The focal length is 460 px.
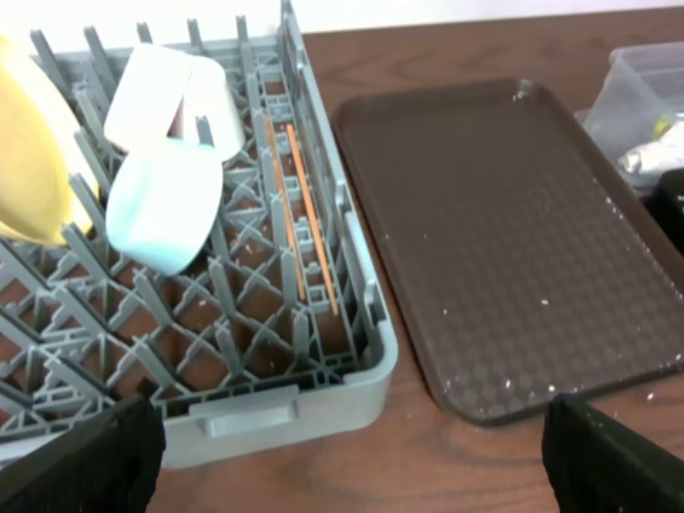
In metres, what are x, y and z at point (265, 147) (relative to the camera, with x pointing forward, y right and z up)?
(0.436, -0.071, 0.102)

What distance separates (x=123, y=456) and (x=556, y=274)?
445 mm

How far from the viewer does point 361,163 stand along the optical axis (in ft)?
1.692

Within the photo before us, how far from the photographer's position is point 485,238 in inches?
18.52

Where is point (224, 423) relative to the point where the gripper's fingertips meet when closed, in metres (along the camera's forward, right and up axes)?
(0.199, -0.075, -0.073)

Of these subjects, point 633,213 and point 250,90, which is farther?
point 633,213

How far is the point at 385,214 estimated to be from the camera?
47.8cm

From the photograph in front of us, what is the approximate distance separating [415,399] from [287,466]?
114 millimetres

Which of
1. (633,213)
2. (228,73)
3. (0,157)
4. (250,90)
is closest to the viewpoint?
(0,157)

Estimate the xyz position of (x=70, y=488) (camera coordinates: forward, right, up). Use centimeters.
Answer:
(7.0, -4.1, -3.5)

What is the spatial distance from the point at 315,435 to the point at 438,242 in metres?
0.221

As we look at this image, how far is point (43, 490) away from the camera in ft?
0.212

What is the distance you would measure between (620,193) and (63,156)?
57.8 centimetres

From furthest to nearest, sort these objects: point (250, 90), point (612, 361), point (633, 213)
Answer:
point (633, 213)
point (250, 90)
point (612, 361)

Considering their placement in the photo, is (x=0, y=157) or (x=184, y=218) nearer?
(x=184, y=218)

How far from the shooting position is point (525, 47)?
2.192ft

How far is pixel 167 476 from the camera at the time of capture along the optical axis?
0.336m

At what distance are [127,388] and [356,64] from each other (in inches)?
18.90

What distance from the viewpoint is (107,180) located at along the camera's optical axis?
442 millimetres

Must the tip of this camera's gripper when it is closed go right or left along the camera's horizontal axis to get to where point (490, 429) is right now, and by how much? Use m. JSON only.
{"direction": "right", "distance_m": 0.118}

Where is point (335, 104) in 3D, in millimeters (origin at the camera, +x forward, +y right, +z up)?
(574, -8, 188)

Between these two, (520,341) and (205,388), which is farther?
(520,341)

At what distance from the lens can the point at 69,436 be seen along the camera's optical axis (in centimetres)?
7.4

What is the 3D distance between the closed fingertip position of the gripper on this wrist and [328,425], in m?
0.258

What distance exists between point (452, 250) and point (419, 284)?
5.5cm

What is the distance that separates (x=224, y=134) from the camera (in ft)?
1.499

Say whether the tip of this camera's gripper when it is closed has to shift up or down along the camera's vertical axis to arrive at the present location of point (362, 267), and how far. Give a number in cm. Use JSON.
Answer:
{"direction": "up", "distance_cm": 2.6}
